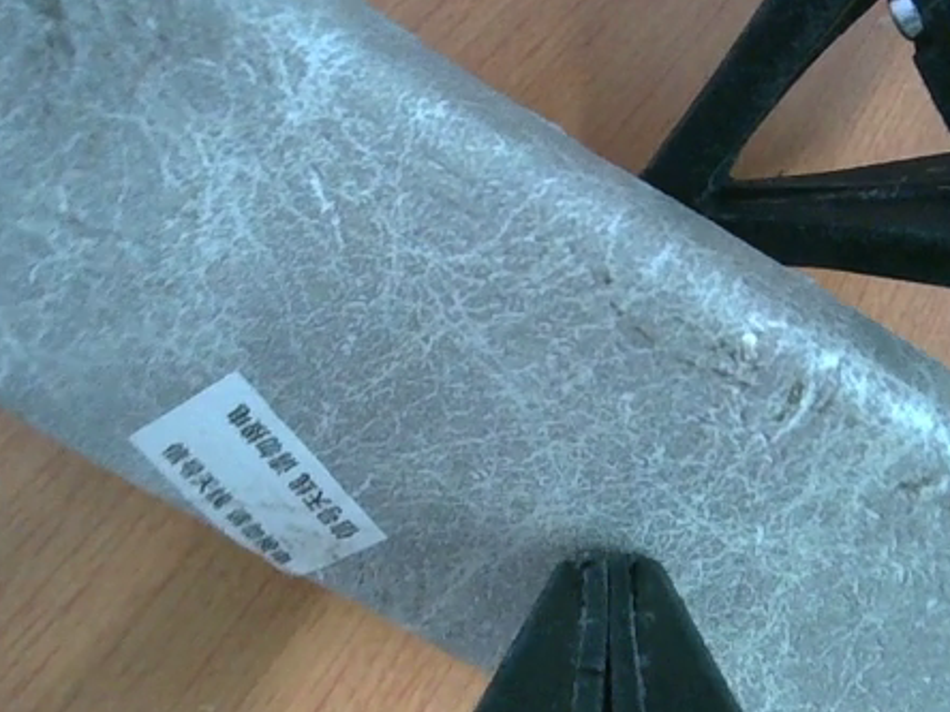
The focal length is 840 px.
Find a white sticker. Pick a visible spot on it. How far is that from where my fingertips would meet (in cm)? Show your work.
Where the fingertips would meet: at (606, 614), depth ≈ 9.5 cm
White sticker: at (259, 473), depth ≈ 9.8 cm
Forward = object depth − fingertip depth = 9.8 − 9.5 = 0.3 cm
Right of the fingertips ≈ -4.1 cm
Down from the fingertips ≈ -1.5 cm
Total distance = √(forward² + right² + down²) = √(0.3² + (-4.1)² + (-1.5)²) = 4.4 cm
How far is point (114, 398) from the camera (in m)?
0.098
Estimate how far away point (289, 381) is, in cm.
9.2
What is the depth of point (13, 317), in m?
0.097
